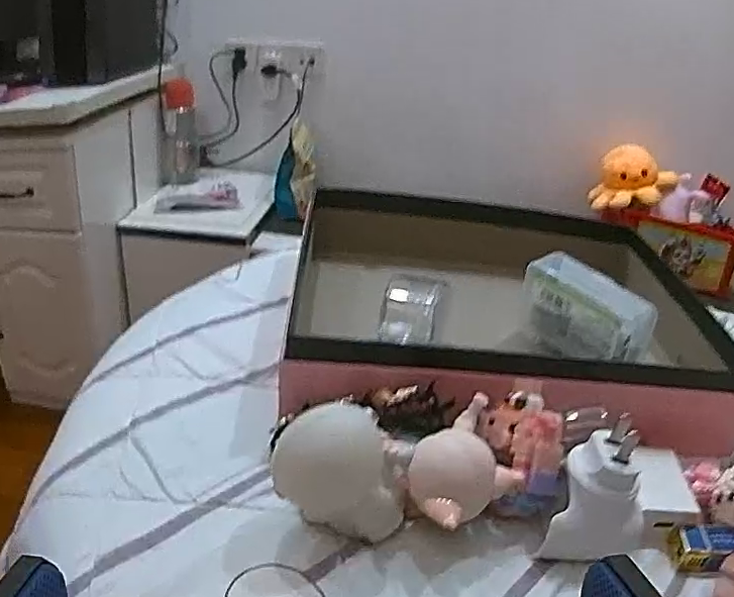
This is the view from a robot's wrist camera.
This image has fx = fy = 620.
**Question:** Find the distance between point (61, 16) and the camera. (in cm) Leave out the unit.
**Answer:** 110.4

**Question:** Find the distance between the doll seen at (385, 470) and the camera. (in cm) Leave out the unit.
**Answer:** 26.0

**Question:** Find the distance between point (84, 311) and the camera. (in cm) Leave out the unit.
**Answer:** 121.0

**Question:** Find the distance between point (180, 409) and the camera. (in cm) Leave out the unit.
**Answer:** 32.2

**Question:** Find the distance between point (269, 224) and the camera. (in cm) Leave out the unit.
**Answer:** 138.2

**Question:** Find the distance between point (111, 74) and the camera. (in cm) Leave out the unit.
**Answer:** 121.2

